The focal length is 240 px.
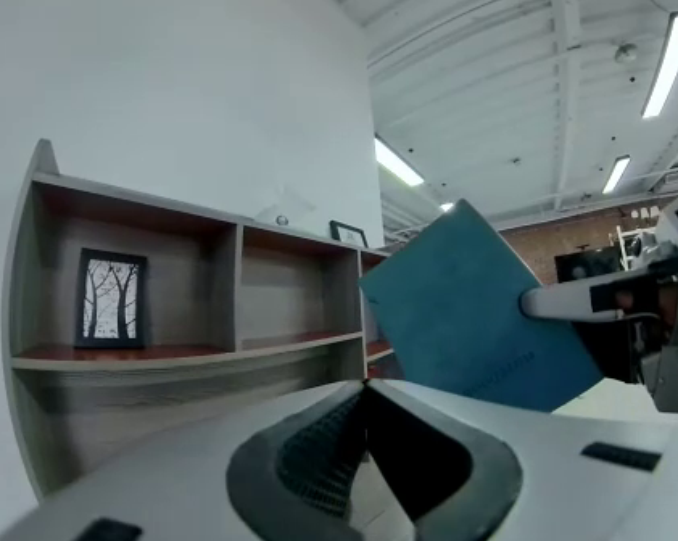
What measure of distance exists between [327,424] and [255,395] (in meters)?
0.497

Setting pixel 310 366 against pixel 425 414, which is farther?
pixel 310 366

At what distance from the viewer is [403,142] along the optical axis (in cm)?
250.6

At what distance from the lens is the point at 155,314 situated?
1.244 feet

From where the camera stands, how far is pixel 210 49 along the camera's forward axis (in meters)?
0.470

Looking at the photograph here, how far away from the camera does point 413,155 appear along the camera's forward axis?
2750mm

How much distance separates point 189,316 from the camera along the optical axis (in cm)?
42.4

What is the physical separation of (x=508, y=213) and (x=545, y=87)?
11.163ft

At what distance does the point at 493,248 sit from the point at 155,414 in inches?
22.03

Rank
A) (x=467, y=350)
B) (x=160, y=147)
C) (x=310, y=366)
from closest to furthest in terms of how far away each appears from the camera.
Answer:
(x=467, y=350), (x=160, y=147), (x=310, y=366)

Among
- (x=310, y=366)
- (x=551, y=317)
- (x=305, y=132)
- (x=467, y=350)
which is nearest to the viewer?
(x=551, y=317)

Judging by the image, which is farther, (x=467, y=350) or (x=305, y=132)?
(x=305, y=132)

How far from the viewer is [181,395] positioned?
38.5cm

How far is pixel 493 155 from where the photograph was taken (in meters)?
2.611

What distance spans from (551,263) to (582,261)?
2.064 feet

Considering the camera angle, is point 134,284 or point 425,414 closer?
point 425,414

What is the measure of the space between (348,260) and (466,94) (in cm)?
220.6

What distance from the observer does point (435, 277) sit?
0.718 ft

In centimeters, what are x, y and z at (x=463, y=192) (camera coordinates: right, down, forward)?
(208.5, -131.7, 368.6)

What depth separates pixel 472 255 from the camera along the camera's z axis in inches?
8.09

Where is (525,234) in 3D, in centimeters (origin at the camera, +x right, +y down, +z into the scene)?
(393.3, -73.7, 428.7)

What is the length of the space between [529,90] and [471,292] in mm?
2668

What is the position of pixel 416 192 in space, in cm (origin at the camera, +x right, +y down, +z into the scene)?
(115.7, -117.8, 344.2)
